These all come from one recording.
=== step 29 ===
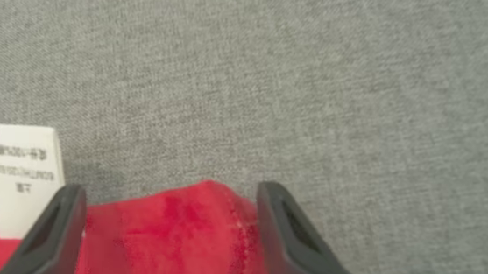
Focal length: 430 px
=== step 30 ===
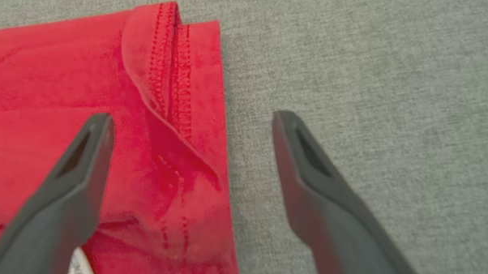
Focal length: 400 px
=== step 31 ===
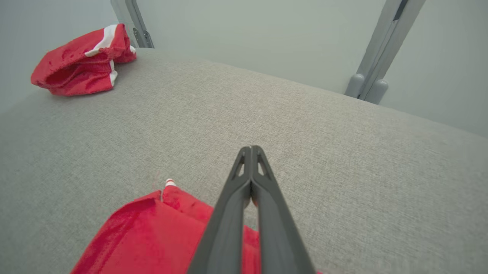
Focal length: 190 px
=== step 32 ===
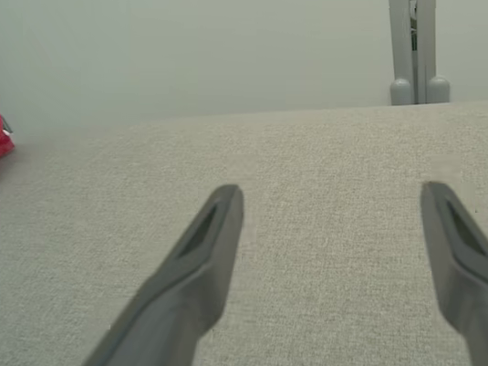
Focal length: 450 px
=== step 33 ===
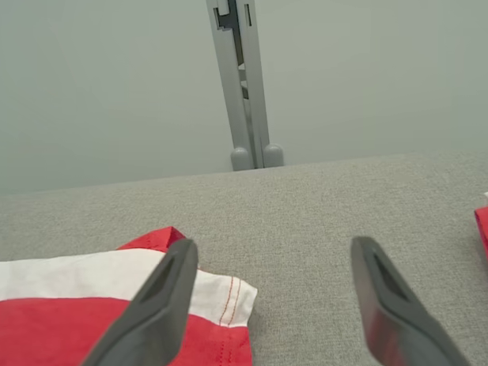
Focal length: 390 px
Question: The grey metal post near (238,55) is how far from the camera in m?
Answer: 0.751 meters

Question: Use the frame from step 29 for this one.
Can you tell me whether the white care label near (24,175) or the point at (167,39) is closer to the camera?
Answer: the white care label near (24,175)

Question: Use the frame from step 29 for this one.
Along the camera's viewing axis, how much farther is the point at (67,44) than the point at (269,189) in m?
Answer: 0.041 meters

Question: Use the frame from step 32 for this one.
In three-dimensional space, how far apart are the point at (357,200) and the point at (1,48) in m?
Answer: 0.999 meters

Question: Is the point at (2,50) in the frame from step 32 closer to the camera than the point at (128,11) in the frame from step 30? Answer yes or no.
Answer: no

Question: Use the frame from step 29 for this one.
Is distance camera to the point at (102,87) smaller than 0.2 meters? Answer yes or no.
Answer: yes

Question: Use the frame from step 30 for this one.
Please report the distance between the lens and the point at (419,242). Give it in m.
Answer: 0.147 meters

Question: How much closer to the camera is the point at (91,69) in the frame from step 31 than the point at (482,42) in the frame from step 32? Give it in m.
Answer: 0.396 meters

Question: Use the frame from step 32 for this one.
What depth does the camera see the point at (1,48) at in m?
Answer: 1.063 meters

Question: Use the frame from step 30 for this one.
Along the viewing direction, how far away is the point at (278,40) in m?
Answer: 0.169 meters

